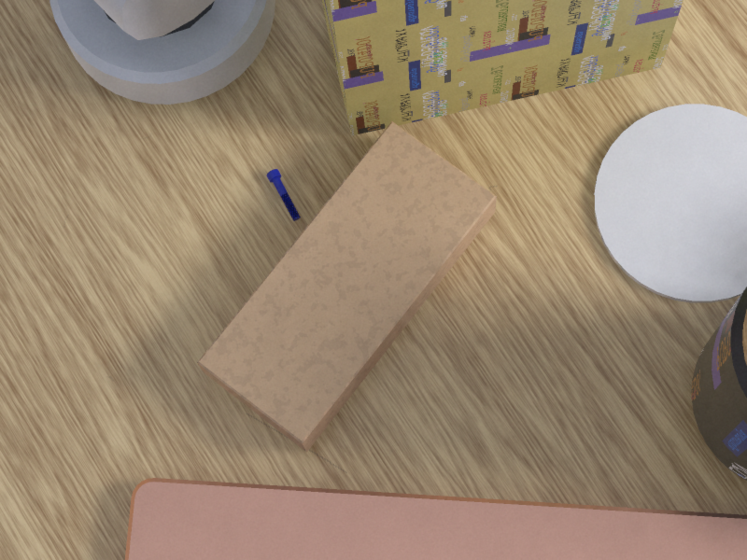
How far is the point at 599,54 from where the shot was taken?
2.498ft

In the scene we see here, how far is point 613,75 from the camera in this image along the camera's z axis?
79.1 cm

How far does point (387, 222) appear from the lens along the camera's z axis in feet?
2.479

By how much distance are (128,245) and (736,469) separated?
0.295 m

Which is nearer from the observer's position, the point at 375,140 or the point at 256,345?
the point at 256,345

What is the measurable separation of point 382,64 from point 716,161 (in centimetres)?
17.1

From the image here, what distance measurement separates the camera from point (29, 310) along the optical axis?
2.558ft

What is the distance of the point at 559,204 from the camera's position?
782 millimetres

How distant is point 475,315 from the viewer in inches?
30.33

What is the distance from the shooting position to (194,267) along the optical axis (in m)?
0.781

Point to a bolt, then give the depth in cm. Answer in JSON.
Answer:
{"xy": [283, 193], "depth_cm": 78.3}

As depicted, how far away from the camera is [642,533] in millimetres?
731

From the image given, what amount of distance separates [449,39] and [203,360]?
0.178 meters

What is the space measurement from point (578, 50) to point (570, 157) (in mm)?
58

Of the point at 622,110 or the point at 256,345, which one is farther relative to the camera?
the point at 622,110

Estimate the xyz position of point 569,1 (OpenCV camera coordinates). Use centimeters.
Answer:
(8.1, -11.5, 69.4)

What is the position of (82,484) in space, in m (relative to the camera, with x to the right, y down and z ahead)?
(-0.131, 0.092, 0.758)
